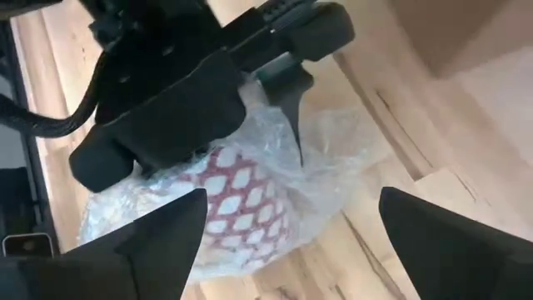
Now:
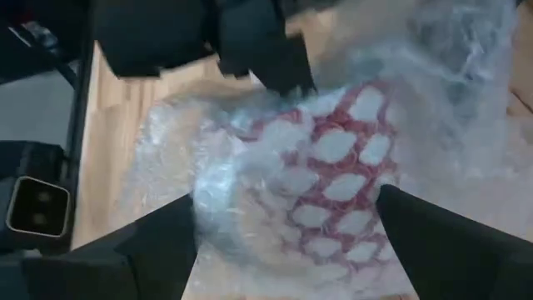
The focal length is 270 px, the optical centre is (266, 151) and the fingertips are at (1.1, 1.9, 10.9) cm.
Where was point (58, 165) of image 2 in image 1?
[31, 210]
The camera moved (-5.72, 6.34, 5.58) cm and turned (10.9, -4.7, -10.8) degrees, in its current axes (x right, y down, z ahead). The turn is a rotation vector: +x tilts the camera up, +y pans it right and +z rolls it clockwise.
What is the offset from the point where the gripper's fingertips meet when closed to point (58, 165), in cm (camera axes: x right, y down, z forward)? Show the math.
Match in image 1: (31, 210)
Lens distortion: small
With the camera's turn undone = (31, 210) rotated by (-10.9, 4.7, 10.8) degrees = (47, 217)
Disparity in y = 217 - 165 = 52 px
Pixels from centre = 217 - 151 = 66 px
Depth = (focal length · move down - pixels from centre · move ahead) / disparity = (270 · 6.34 - 66 · 5.58) / 52 = (1711.8 - 368.28) / 52 = 1343.52 / 52 = 25.8 cm
Right of the camera ≈ -20.1 cm
Down from the camera ≈ 1.4 cm
From the fingertips = (right, down, depth) - fingertips = (-20.1, 1.4, 25.8) - (1.1, 1.9, 10.9) = (-21.2, -0.5, 14.9) cm
Would the fingertips close on that exact spot? no
